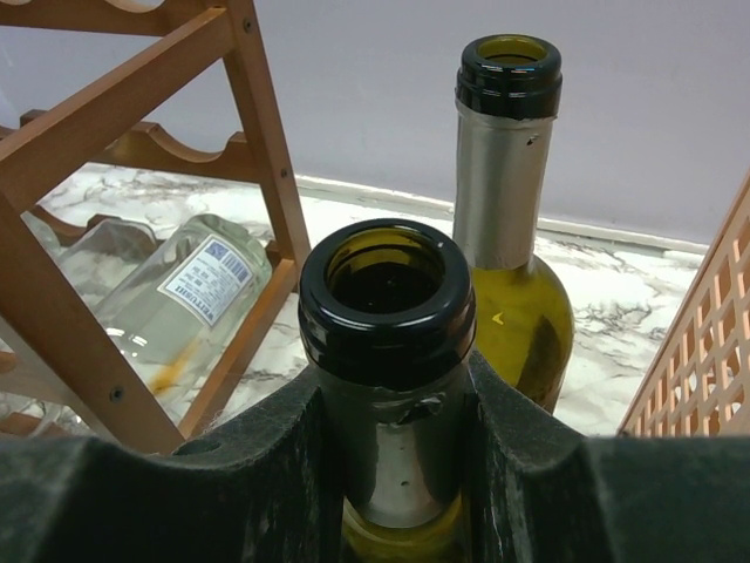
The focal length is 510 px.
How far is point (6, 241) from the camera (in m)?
0.192
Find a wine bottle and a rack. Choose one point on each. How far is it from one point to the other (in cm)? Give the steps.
Wine bottle: at (386, 293), depth ≈ 9.0 cm
Rack: at (65, 368), depth ≈ 22.9 cm
Offset across the image ≈ 16.1 cm
Depth offset = 22.9 - 9.0 = 13.9 cm
Distance = √(offset across the image² + depth offset²) = √(16.1² + 13.9²) = 21.3 cm
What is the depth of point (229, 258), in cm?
40.4
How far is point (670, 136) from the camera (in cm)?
46.5
